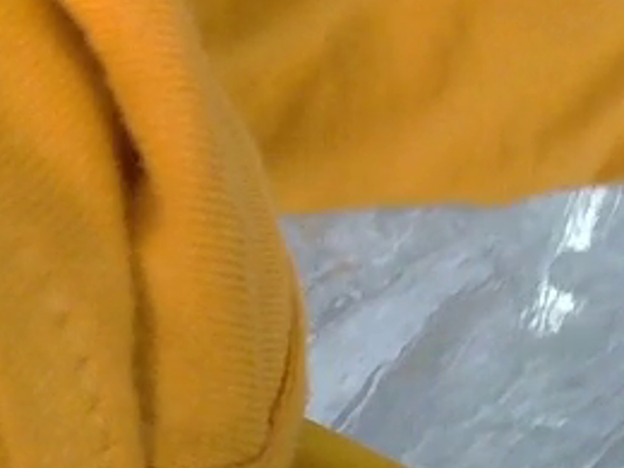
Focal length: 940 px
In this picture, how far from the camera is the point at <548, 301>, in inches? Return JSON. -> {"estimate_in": 12.1}
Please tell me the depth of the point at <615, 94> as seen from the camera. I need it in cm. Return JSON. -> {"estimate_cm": 27.7}
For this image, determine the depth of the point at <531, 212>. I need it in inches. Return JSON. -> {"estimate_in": 11.6}
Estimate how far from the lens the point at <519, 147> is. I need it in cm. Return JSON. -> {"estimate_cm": 27.9}
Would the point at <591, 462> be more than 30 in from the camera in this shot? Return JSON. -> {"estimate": false}
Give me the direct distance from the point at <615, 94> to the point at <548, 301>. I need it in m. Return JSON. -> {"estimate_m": 0.069}
